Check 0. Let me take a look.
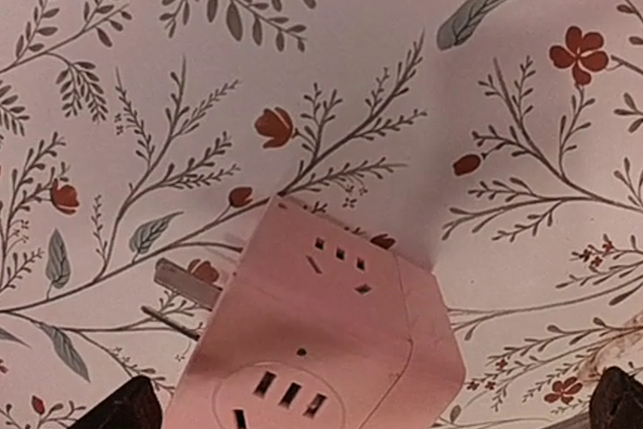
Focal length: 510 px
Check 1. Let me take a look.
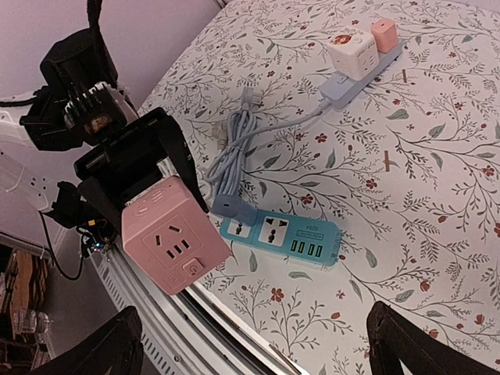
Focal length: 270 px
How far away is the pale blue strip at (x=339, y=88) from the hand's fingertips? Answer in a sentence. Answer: I estimate 362 millimeters.
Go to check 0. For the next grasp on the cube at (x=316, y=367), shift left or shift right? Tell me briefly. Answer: left
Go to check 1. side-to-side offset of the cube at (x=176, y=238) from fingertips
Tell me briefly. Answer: Approximately 51 millimeters left.
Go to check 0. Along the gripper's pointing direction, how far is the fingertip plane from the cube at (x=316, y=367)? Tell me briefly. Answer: Estimated 11 millimeters.
